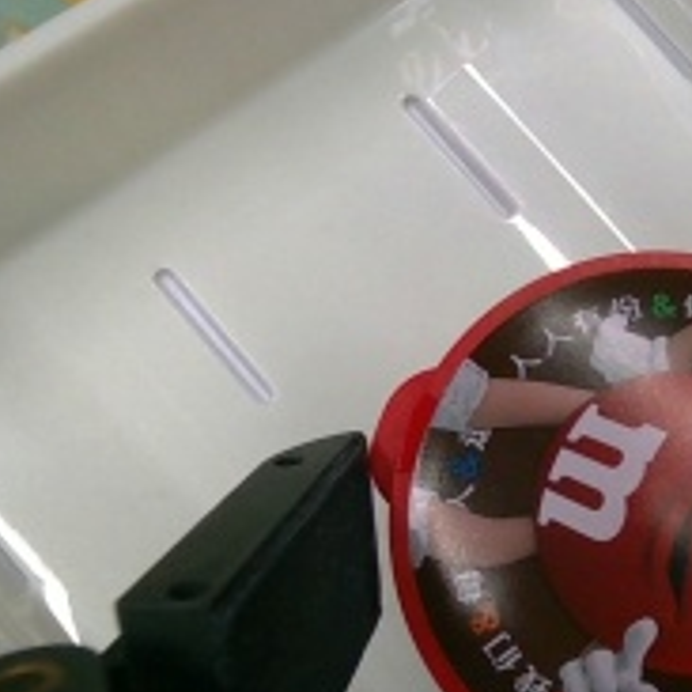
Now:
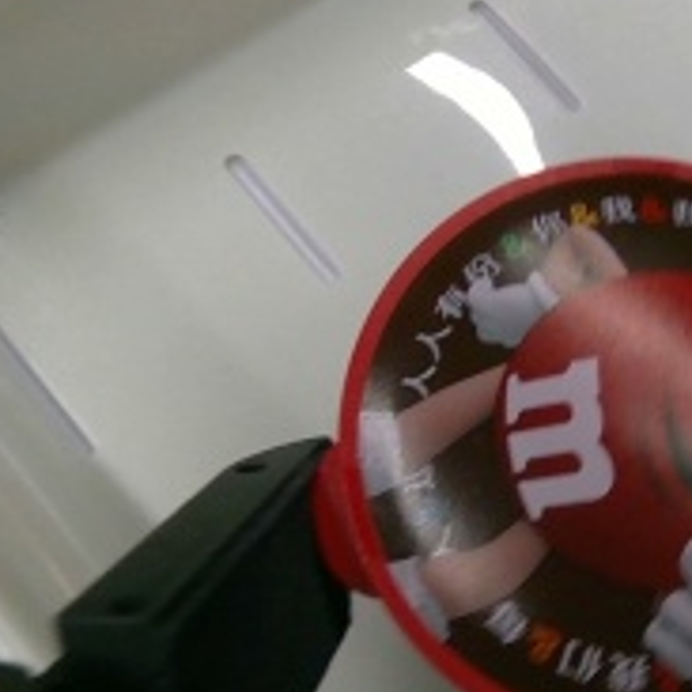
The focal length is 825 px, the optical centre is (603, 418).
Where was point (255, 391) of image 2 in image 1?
[187, 514]
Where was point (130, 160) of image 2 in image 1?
[56, 276]
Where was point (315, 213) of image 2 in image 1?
[246, 328]
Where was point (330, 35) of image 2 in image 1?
[260, 138]
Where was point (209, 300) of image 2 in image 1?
[140, 422]
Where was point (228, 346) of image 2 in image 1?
[159, 468]
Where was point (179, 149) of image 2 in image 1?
[106, 263]
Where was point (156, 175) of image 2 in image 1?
[84, 292]
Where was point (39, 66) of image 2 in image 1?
out of view
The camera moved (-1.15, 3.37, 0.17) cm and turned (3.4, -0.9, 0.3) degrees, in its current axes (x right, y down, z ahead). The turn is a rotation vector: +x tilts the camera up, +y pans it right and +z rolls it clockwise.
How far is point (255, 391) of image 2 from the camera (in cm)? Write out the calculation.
Same point in image 1: (187, 514)
Lens distortion: small
With the camera's turn undone = (187, 514) rotated by (-3.4, 0.9, -0.3) degrees = (200, 565)
Shift in y = 565 − 391 = 174 px
Pixels from centre = 565 − 418 = 147 px
Depth = (focal length × move down − pixels from centre × move ahead) / shift = (825 × 3.37 − 147 × 0.17) / 174 = (2780.25 − 24.99) / 174 = 2755.26 / 174 = 15.8 cm
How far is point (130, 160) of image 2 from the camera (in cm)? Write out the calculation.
Same point in image 1: (56, 276)
Lens distortion: small
With the camera's turn undone = (56, 276) rotated by (-3.4, 0.9, -0.3) degrees = (78, 330)
Shift in y = 330 − 160 = 170 px
Pixels from centre = 330 − 418 = -88 px
Depth = (focal length × move down − pixels from centre × move ahead) / shift = (825 × 3.37 − (-88) × 0.17) / 170 = (2780.25 − (-14.96)) / 170 = 2795.21 / 170 = 16.4 cm
